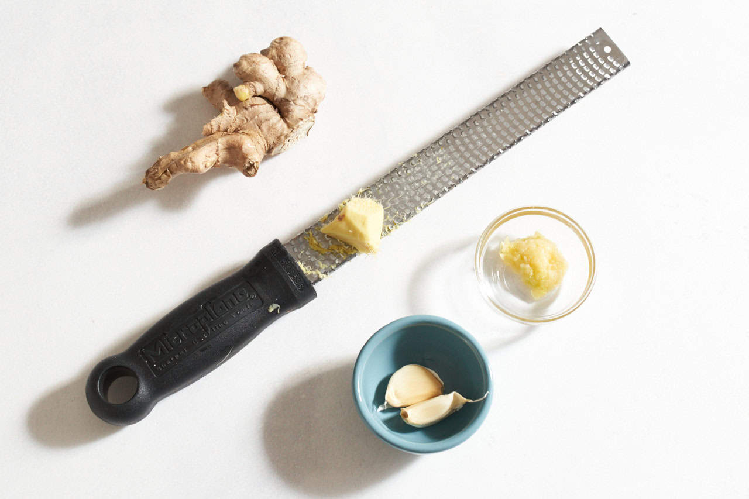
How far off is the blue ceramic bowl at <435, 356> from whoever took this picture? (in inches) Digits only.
19.9
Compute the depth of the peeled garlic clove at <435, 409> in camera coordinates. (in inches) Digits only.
19.1
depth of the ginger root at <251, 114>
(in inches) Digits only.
19.8
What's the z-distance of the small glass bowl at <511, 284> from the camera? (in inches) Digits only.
20.5
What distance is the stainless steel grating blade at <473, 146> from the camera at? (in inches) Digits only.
20.5
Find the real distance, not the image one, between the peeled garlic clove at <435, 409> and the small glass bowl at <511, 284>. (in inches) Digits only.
3.2
